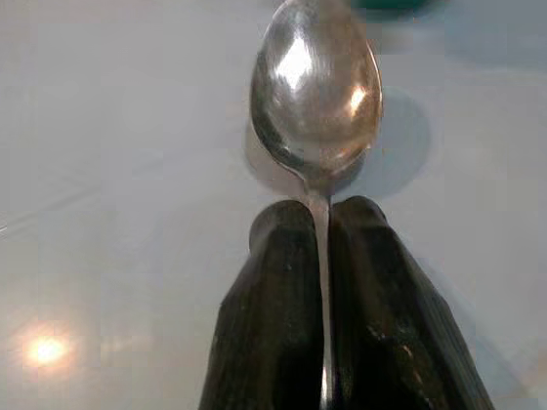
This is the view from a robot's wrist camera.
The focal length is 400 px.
sensor-to-point at <91, 250> distance: 5 inches
less depth (the point at <64, 372> vs the point at <285, 321>): The point at <285, 321>
depth to the point at <403, 180>: 5 inches
farther from lens, the point at <323, 63> or the point at <162, 354>: The point at <323, 63>
direct distance the point at <100, 180>–the point at <64, 372>: 2 inches
